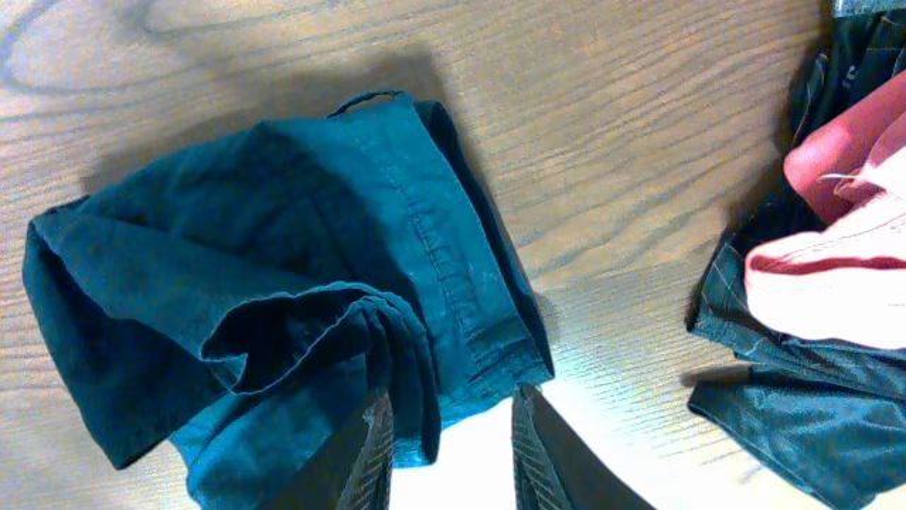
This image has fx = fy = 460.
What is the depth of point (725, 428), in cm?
32.1
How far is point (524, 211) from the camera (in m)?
0.31
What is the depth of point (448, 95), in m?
0.30
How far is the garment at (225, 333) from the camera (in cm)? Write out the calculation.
Physical size ≈ 27.4 cm
Endpoints: (68, 389), (504, 236)
Apparent size = √((504 - 68)² + (389 - 236)²) = 462 px
Distance from the camera = focal length · physical size / apparent size = 460 · 27.4 / 462 = 27.3 cm
